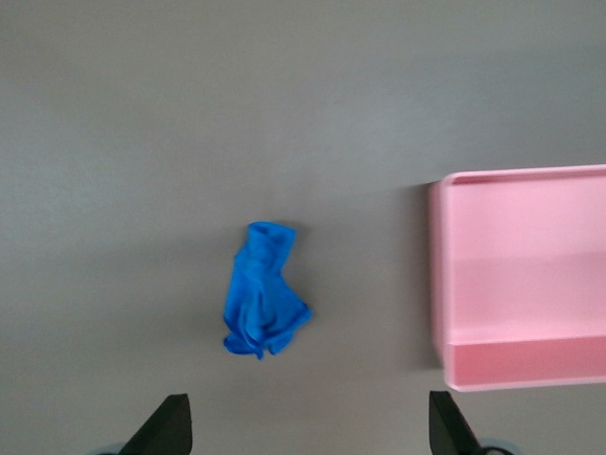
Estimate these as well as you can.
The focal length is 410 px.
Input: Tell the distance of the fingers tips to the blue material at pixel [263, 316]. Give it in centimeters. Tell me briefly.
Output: Distance is 33.5 cm.
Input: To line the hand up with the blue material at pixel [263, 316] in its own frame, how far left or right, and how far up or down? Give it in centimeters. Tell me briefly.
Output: It's 7.4 cm left and 5.5 cm down.
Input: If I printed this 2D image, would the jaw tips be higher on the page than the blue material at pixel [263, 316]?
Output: No.
